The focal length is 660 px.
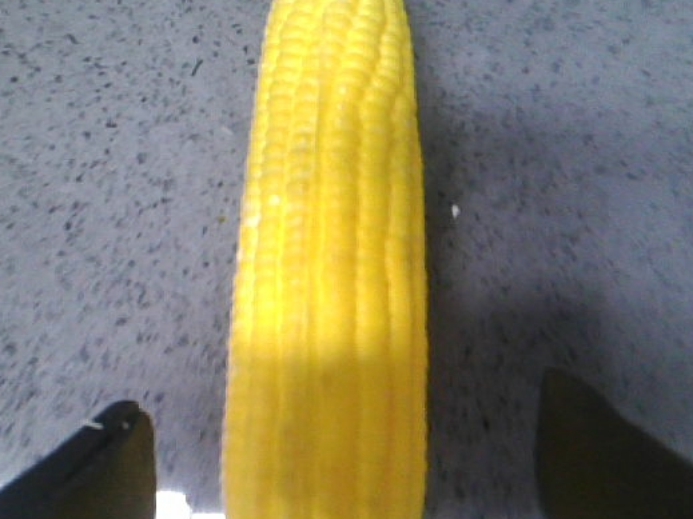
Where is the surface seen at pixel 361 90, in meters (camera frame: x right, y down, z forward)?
(0.004, -0.043, 0.167)

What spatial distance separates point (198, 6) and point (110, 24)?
28mm

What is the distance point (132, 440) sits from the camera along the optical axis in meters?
0.104

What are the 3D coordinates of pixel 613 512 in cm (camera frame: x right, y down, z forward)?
(3.6, 3.5, 9.1)

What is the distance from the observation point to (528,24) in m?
0.219

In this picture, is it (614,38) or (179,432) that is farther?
(614,38)

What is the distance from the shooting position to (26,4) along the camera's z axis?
209mm

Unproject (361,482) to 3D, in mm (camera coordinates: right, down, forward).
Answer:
(3, 51, 149)

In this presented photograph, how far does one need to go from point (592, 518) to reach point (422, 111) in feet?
0.468

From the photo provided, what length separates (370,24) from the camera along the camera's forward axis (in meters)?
0.172

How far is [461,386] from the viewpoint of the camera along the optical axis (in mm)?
198

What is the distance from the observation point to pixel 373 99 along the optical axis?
16.7cm

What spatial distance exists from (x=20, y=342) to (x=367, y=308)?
106 mm

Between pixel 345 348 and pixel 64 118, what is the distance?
11.9cm

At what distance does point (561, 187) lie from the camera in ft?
0.691

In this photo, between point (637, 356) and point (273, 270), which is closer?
point (273, 270)

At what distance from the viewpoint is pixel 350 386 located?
0.152m

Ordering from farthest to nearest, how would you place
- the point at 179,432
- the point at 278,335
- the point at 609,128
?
the point at 609,128
the point at 179,432
the point at 278,335

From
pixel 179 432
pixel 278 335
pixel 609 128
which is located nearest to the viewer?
pixel 278 335

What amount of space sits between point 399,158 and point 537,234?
6.3 cm

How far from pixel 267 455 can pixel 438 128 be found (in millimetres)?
116

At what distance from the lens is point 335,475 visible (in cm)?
14.8
